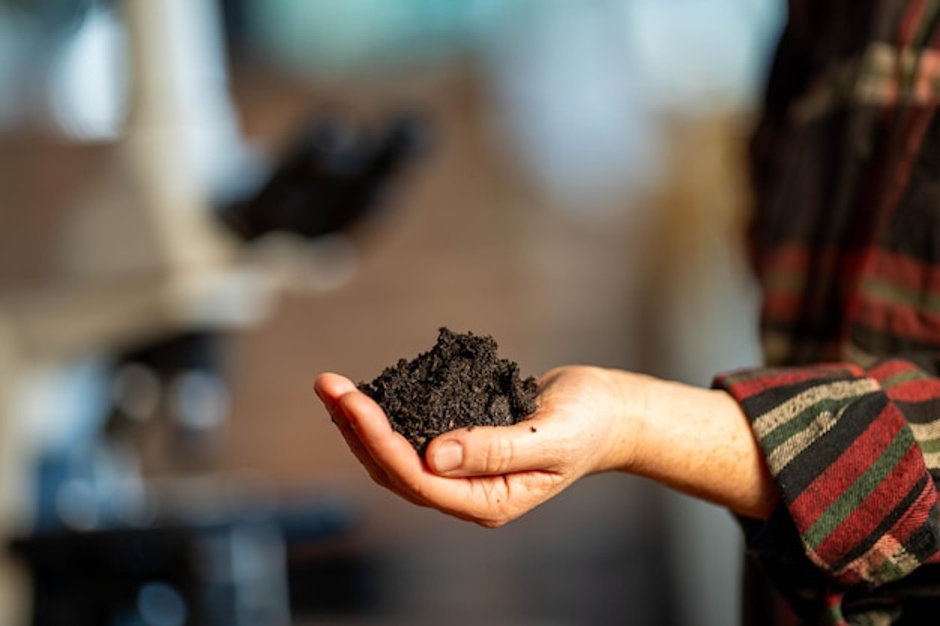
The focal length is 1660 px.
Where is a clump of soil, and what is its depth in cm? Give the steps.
Location: (452, 389)
Opposite edges: (359, 389), (533, 380)
Span in pixels = √((533 − 359)² + (389 − 380)²) = 174 px
Real span ≈ 9.3 cm
Distance from the camera = focal length × real span / span in pixels = 1660 × 9.3 / 174 = 88.7 cm
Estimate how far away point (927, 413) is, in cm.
95.0
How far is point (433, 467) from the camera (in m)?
0.841
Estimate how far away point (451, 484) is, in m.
0.852
